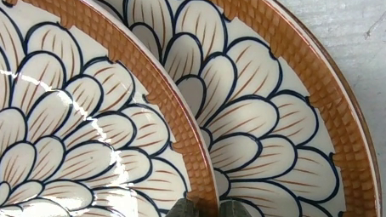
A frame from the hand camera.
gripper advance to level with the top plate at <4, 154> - 27 mm
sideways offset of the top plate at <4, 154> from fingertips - Left: 93 mm
